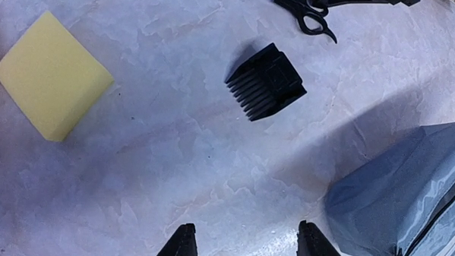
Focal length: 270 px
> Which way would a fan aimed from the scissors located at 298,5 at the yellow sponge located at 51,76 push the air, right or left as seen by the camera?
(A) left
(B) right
A
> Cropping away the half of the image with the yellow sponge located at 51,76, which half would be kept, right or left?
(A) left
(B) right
B
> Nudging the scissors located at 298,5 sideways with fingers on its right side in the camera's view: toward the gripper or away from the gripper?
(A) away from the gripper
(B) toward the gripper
B
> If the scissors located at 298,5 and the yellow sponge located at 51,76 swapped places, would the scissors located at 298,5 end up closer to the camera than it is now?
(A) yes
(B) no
A
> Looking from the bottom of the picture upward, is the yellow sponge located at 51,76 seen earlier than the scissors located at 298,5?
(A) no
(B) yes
B
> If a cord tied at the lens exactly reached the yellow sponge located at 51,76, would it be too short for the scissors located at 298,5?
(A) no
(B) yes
B
